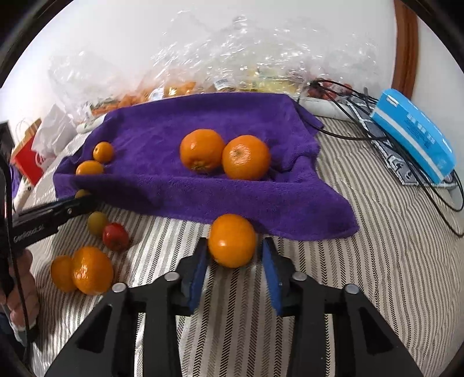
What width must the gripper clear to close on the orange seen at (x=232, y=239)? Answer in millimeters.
31 mm
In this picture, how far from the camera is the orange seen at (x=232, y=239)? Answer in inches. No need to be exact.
4 in
